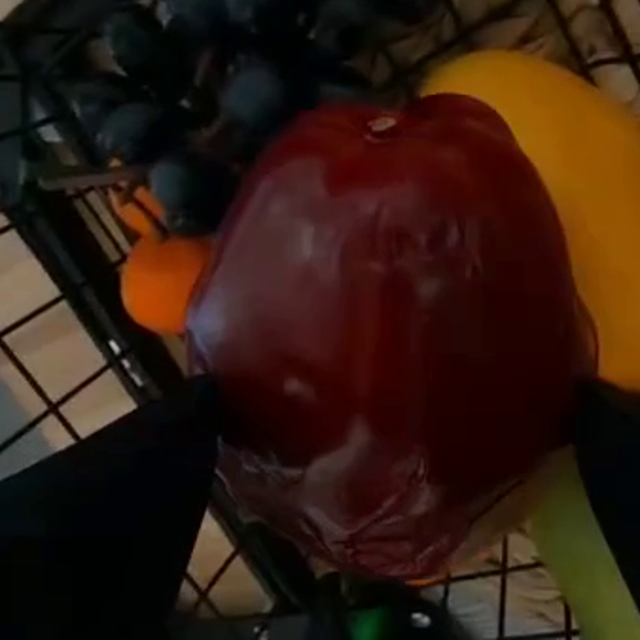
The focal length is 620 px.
Operator: Reading this image like a line of English text, which would you reach first, the dark red apple or the yellow mango?
Robot: the dark red apple
Operator: A gripper starting at the camera moves straight at a fixed speed. Which of the dark red apple or the yellow mango takes more time to reach?
Robot: the yellow mango
Operator: Looking from the camera, where would a wedge on the dark red apple stop it from drifting sideways into the yellow mango, left or right?
Robot: right
Operator: In OpenGL-style texture coordinates with v = 0 at the bottom of the image, which has the smaller v, the yellow mango or the dark red apple?
Robot: the dark red apple
Operator: If a sonar at the camera pinged, whose echo would come back last, the yellow mango or the dark red apple?
Robot: the yellow mango
